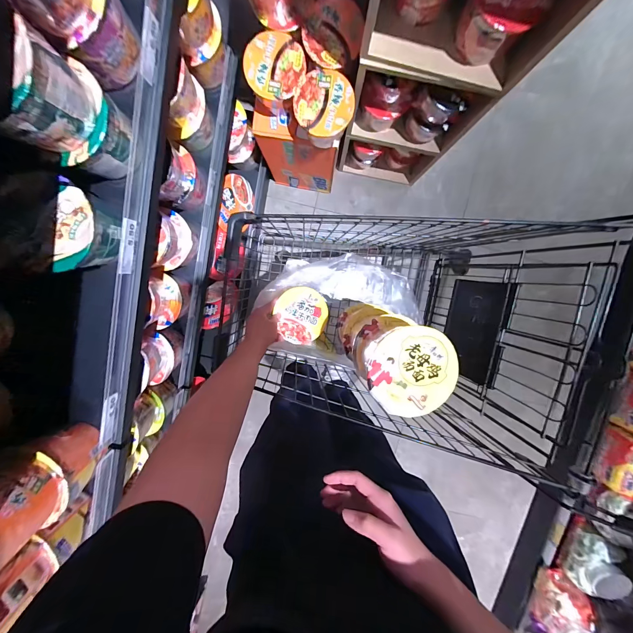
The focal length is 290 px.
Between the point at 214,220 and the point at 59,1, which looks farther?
the point at 214,220

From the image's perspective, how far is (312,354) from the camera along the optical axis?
0.74 meters

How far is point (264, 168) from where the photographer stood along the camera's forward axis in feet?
3.24

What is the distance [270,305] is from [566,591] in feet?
4.91

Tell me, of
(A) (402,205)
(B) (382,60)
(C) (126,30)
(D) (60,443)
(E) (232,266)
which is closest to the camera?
(C) (126,30)

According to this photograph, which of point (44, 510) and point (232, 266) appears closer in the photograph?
point (44, 510)

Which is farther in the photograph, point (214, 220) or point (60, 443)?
point (214, 220)

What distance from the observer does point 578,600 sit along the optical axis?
102.3 cm

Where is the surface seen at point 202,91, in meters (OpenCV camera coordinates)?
(-0.246, -0.485, 0.626)

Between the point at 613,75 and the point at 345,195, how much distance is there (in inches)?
37.13

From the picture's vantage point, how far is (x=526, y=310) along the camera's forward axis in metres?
1.04

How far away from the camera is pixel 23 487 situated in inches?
15.98

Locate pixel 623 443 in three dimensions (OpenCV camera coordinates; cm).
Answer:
(102.2, 42.4, 96.4)

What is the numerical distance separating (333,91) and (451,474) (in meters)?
1.48

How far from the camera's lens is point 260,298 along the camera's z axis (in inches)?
26.67

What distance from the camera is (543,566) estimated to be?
112.6 centimetres

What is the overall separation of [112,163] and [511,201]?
49.24 inches

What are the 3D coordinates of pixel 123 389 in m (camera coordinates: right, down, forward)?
(-0.369, 0.140, 0.554)

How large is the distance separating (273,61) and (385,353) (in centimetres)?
66.0

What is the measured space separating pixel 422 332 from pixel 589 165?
3.728 feet

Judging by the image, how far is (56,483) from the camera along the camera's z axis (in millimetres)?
449

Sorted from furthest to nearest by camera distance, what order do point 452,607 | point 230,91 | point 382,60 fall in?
point 230,91 > point 382,60 > point 452,607

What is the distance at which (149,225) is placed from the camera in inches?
20.36
